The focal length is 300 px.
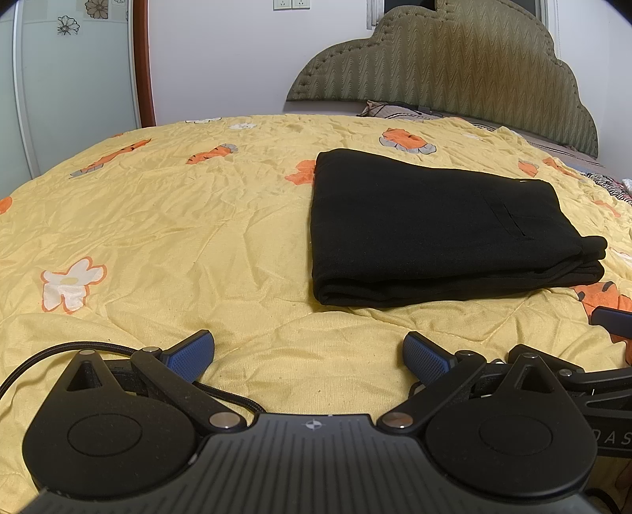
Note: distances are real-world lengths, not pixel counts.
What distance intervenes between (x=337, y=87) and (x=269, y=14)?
1.696ft

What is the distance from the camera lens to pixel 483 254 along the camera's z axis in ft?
0.541

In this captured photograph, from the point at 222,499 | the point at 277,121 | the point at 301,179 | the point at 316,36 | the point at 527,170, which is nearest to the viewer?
the point at 222,499

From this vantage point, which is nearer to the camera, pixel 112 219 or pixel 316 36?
pixel 112 219

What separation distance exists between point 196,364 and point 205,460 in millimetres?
74

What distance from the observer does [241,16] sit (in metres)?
1.003

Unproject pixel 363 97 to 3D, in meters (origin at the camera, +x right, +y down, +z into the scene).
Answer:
(0.241, -0.800, 1.231)

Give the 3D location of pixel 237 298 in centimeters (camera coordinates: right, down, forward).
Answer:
(-4.4, 2.0, 17.1)

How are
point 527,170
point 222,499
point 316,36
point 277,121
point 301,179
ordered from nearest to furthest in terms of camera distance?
point 222,499 < point 301,179 < point 527,170 < point 277,121 < point 316,36

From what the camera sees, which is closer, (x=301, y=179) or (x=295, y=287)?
(x=295, y=287)

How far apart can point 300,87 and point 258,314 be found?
4.455 ft

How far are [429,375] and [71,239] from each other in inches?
12.67

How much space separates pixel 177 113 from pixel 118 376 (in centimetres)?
160.3

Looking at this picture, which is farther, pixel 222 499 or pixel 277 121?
pixel 277 121

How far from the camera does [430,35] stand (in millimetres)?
1005

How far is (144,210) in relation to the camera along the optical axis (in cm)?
26.4

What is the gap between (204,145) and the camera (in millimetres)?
464

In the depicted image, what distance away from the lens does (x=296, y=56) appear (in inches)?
44.98

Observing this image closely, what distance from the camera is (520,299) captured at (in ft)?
0.543

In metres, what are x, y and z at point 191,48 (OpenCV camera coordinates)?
(-0.603, -1.078, 1.078)

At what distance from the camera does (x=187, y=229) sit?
9.17 inches

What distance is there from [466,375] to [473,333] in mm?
85

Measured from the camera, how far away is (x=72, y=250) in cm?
20.7
